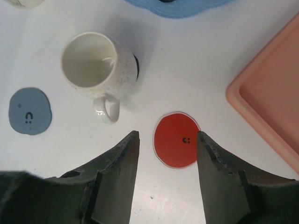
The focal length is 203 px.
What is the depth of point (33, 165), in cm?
35.2
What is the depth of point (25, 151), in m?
0.355
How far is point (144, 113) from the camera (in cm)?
33.2
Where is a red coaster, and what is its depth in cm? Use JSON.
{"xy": [176, 135], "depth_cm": 32.3}
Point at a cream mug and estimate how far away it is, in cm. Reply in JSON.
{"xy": [96, 62], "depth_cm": 32.5}
